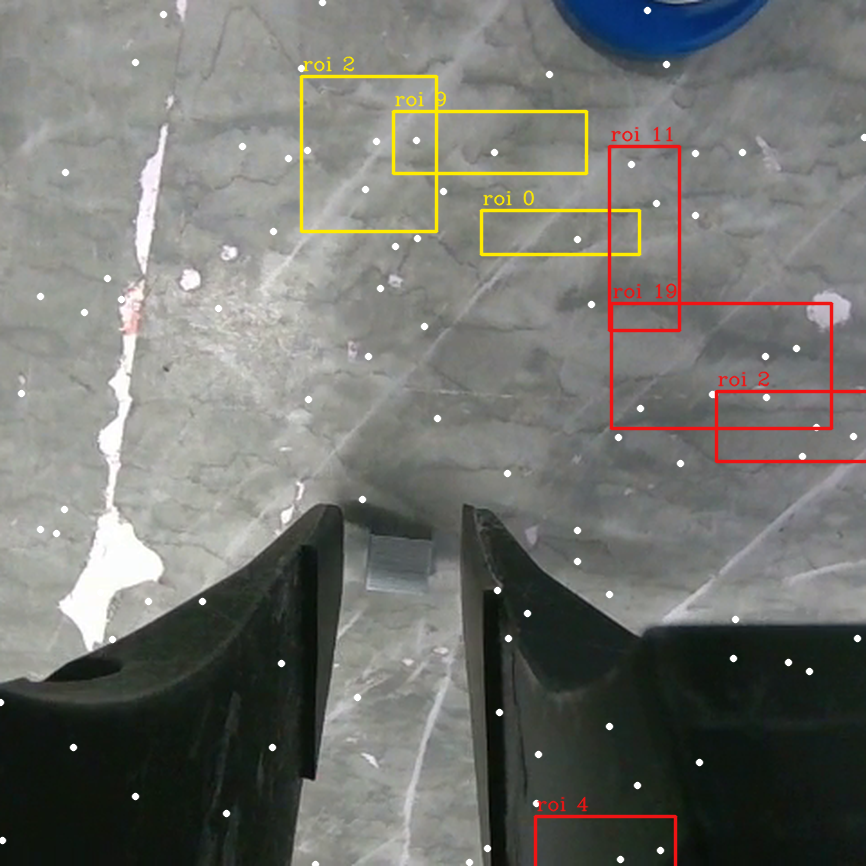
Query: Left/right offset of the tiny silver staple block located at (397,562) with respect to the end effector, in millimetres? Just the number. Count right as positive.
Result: -1
